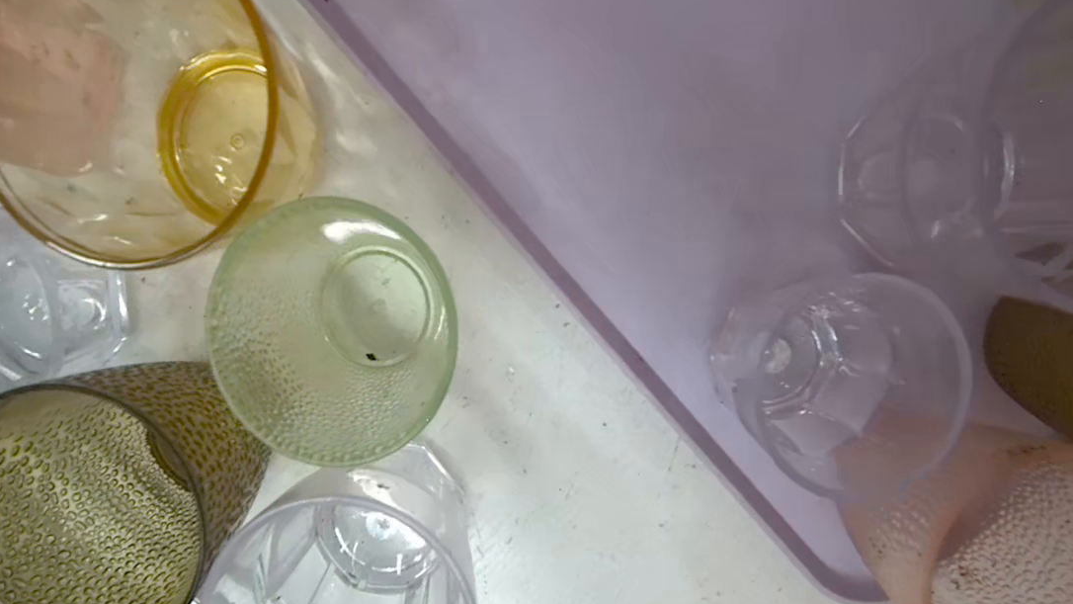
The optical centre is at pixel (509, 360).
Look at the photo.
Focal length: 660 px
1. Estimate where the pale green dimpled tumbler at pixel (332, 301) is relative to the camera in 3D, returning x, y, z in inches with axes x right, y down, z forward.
[-1.8, -0.6, 7.6]
